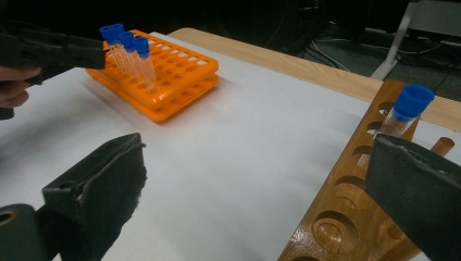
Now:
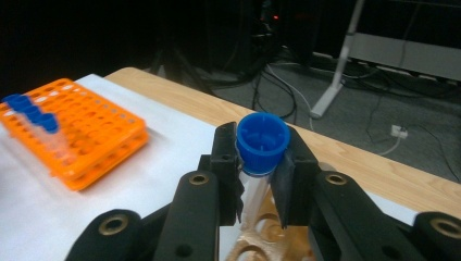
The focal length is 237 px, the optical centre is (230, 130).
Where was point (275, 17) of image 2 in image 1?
out of view
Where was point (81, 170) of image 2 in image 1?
[166, 96]
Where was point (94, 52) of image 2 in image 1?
[144, 25]
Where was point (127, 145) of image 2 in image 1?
[199, 85]
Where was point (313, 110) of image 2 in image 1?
hidden
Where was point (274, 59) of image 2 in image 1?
[319, 35]
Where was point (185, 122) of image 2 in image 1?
[251, 70]
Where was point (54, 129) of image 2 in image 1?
[146, 53]
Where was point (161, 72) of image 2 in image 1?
hidden
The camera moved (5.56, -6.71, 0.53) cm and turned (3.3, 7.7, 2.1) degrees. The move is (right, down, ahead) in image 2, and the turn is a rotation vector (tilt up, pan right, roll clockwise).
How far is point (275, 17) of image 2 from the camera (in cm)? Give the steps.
Same point in image 1: out of view, so can't triangulate
Depth by eye ≈ 187.0 cm
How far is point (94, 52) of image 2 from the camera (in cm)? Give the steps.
Same point in image 1: (144, 25)
Lens distortion: small
Corrected for the turn = (144, 25) rotated by (-3.3, -7.7, -2.1) degrees = (105, 39)
Parallax in y = 39 - 52 = -13 px
Pixels from centre = 39 - 130 = -91 px
Depth = (focal length · move down - pixels from centre · move ahead) / parallax = (237 · (-6.71) - (-91) · 0.53) / (-13) = (-1590.27 - (-48.23)) / (-13) = -1542.04 / (-13) = 118.6 cm
